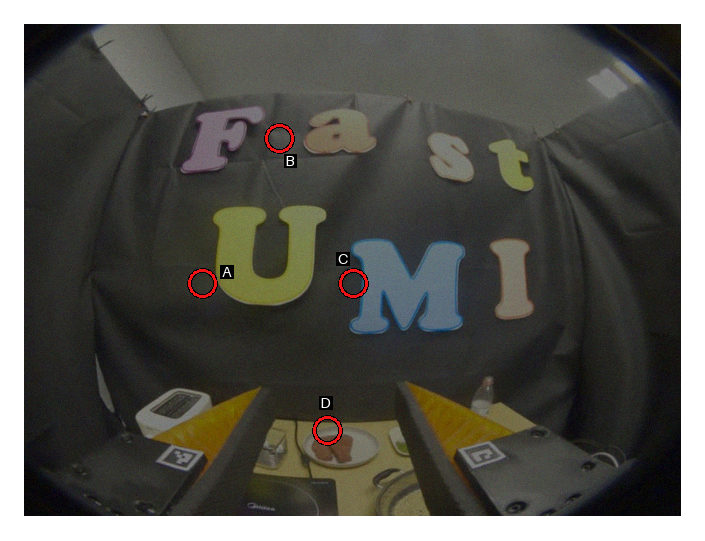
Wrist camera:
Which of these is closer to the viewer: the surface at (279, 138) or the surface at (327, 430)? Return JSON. {"value": "surface at (327, 430)"}
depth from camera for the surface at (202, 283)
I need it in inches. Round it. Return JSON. {"value_in": 28}
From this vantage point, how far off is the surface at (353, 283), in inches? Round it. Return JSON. {"value_in": 31}
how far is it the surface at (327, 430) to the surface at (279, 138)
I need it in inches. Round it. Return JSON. {"value_in": 45}
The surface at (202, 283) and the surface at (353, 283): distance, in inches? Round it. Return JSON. {"value_in": 18}
